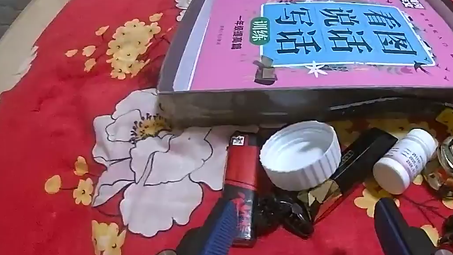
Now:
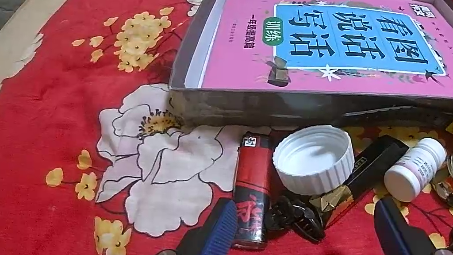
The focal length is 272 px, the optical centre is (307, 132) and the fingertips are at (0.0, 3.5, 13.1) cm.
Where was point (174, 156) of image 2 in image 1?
[165, 158]
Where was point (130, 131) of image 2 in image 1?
[122, 136]
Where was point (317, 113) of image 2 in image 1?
[304, 109]
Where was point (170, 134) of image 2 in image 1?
[162, 137]
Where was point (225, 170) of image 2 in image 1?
[214, 169]
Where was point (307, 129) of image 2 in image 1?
[294, 125]
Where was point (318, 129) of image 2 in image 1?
[304, 125]
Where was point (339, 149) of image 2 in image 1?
[325, 144]
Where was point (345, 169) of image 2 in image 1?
[331, 163]
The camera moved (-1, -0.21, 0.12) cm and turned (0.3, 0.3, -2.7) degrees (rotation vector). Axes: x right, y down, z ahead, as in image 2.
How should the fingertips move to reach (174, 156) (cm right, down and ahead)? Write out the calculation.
Same point in image 1: (165, 158)
Lens distortion: too large to triangulate
Depth ≈ 17.1 cm
Right of the camera ≈ -9.2 cm
Down from the camera ≈ 1.6 cm
From the fingertips = (right, down, depth) − fingertips = (-9.2, 1.6, 17.1) − (0.0, 3.5, 13.1) = (-9.2, -1.9, 4.0) cm
Would the fingertips close on that exact spot? no
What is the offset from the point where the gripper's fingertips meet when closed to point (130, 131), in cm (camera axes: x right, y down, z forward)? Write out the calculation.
Same point in image 1: (122, 136)
Lens distortion: too large to triangulate
Depth ≈ 16.5 cm
Right of the camera ≈ -12.7 cm
Down from the camera ≈ -0.1 cm
From the fingertips = (right, down, depth) − fingertips = (-12.7, -0.1, 16.5) − (0.0, 3.5, 13.1) = (-12.7, -3.6, 3.4) cm
Would the fingertips close on that exact spot? no
